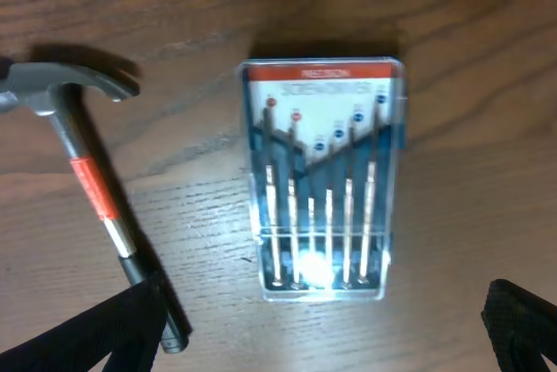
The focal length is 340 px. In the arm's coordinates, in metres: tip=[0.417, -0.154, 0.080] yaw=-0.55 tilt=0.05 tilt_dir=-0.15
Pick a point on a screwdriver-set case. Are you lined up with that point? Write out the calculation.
Screwdriver-set case: at (324, 177)
Where the gripper would land: (315, 188)
Gap right in the picture ≈ 0.004 m
Gap up in the picture ≈ 0.006 m
Picture right, in the arm's axes = (cos(yaw), sin(yaw)) = (cos(-0.55), sin(-0.55)) = (0.853, -0.523)
Picture up, in the arm's axes = (-sin(yaw), cos(yaw)) = (0.523, 0.853)
Move = gap right · picture right + gap up · picture up = 0.004 · (0.853, -0.523) + 0.006 · (0.523, 0.853) = (0.007, 0.003) m
Goal = tip + move = (0.417, -0.154) + (0.007, 0.003) = (0.424, -0.151) m
Length of the move = √(0.007² + 0.003²) = 0.008 m
Lined up (within 0.02 m)? 0.008 < 0.02, so yes
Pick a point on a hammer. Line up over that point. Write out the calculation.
Hammer: at (98, 196)
Where the gripper would land: (315, 188)
Gap right in the picture ≈ -0.108 m
Gap up in the picture ≈ -0.003 m
Picture right, in the arm's axes = (cos(yaw), sin(yaw)) = (cos(-0.55), sin(-0.55)) = (0.853, -0.523)
Picture up, in the arm's axes = (-sin(yaw), cos(yaw)) = (0.523, 0.853)
Move = gap right · picture right + gap up · picture up = -0.108 · (0.853, -0.523) + (-0.003) · (0.523, 0.853) = (-0.094, 0.054) m
Goal = tip + move = (0.417, -0.154) + (-0.094, 0.054) = (0.323, -0.100) m
Length of the move = √((-0.094)² + 0.054²) = 0.108 m
Already lined up (within 0.02 m)? 0.108 ≥ 0.02, so no
